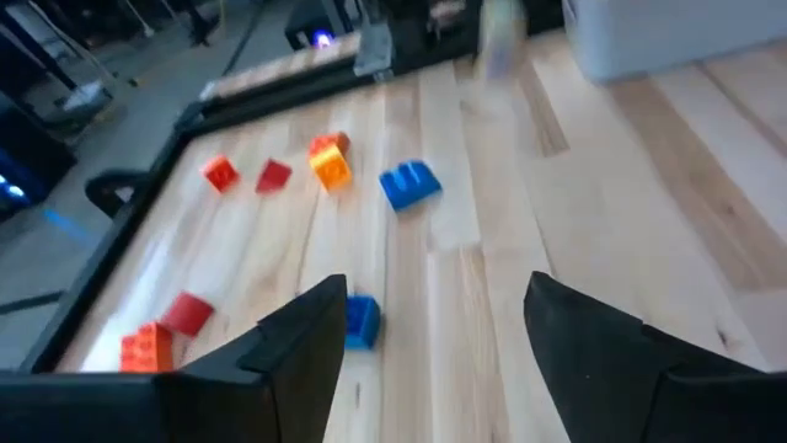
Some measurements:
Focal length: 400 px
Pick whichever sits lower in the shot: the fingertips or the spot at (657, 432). the spot at (657, 432)
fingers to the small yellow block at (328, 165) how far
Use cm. 31.1
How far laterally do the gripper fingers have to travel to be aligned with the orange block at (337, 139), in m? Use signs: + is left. 0.077
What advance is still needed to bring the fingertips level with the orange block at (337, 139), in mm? 346
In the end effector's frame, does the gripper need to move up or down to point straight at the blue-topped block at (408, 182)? down
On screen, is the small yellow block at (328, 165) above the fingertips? yes
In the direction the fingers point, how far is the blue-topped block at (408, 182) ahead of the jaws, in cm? 24.6
